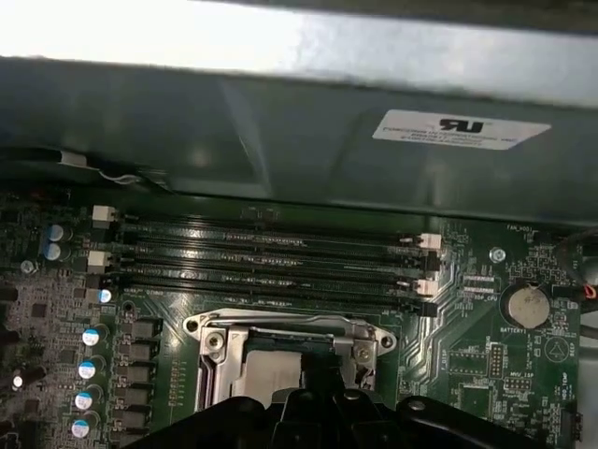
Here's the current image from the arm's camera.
Operator: Depth reading at the round coin battery at (x=525, y=303)?
(A) 4.2 cm (B) 10.9 cm (C) 6.7 cm (D) 17.5 cm
Robot: D
Operator: distance camera the spot at (x=468, y=296)
(A) 3.7 cm (B) 6.3 cm (C) 10.7 cm (D) 18.1 cm
Robot: D
Operator: What's the camera depth reading for the spot at (x=572, y=306)?
(A) 18.2 cm (B) 8.5 cm
Robot: A
Operator: I need to know if the spot at (x=272, y=424) is closer than 30 cm to the camera.
(A) No (B) Yes
Robot: B
Operator: Is the spot at (x=576, y=314) nearer to the camera than the spot at (x=85, y=148), or the other way round?
(A) the spot at (x=576, y=314) (B) the spot at (x=85, y=148)
Robot: B
Operator: please estimate depth for the spot at (x=58, y=253)
(A) 30.0 cm (B) 17.1 cm
Robot: B
Operator: What's the range from the camera to the spot at (x=26, y=175)?
(A) 8.6 cm (B) 16.3 cm (C) 4.6 cm (D) 2.4 cm
Robot: B
Operator: Give an estimate of the distance between the spot at (x=58, y=253) and the spot at (x=85, y=148).
(A) 13.3 cm (B) 7.1 cm
Robot: B
